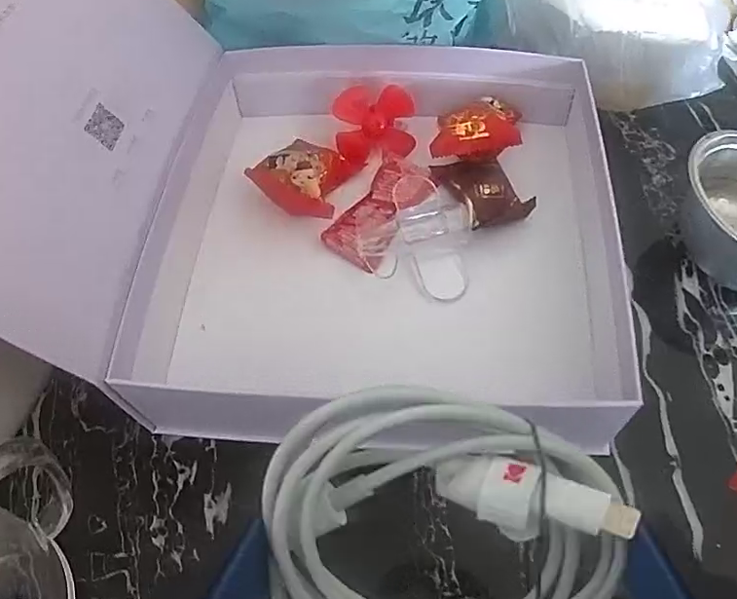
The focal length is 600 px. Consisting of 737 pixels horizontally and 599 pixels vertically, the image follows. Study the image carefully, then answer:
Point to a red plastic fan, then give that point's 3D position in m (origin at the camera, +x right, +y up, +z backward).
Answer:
[375,120], at (0.002, 0.107, -0.344)

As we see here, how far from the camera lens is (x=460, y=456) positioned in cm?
13.4

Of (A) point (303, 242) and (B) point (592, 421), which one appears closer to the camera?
(B) point (592, 421)

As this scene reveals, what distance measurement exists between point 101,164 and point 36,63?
2.44 inches

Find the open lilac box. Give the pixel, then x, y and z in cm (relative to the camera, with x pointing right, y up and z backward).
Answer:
[342, 333], at (-1.4, -1.7, -30.4)

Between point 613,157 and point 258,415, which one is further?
point 613,157

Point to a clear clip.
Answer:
[433,242]

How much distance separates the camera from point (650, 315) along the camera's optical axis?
0.306 meters

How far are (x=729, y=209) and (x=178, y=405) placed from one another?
1.078 ft

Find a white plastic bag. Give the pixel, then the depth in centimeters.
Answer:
(608, 8), 31.0 centimeters

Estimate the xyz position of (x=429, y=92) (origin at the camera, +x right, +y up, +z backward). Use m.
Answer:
(0.035, 0.129, -0.353)

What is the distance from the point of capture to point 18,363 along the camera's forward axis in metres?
0.297

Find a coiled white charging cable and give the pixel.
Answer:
[443, 553]

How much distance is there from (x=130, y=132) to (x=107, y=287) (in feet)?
0.270

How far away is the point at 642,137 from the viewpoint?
1.246 feet

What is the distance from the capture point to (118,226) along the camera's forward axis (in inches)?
10.76

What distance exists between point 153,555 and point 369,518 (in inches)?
4.21

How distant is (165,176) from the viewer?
307 mm

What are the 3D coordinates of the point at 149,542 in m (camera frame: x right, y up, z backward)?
(-0.109, -0.111, -0.254)

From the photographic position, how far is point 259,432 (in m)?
0.269

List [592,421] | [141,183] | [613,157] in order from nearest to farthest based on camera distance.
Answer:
1. [592,421]
2. [141,183]
3. [613,157]

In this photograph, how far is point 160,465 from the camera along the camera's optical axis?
275mm
